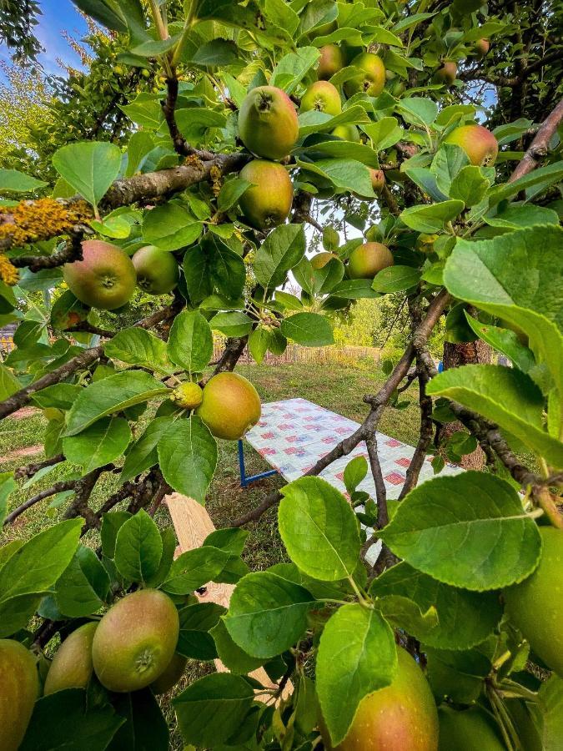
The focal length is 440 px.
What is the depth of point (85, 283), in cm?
37.6
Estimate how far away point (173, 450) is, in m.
0.344
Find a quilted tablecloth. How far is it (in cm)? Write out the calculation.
Position in the image: (317, 437)
Edge pixels: (257, 424), (460, 471)
Span in pixels = sqrt((460 - 257)^2 + (471 - 424)^2) = 208 px
Real span ≈ 84.0 cm
Depth = focal length * real span / span in pixels = 440 * 84.0 / 208 = 177.7 cm
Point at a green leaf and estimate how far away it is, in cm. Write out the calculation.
Position in the image: (466, 531)
Edge pixels: (393, 518), (540, 546)
Span in pixels = sqrt((540 - 393)^2 + (546 - 518)^2) = 150 px
Real span ≈ 8.0 cm
Depth = focal length * real span / span in pixels = 440 * 8.0 / 150 = 23.5 cm
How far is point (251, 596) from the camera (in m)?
0.276
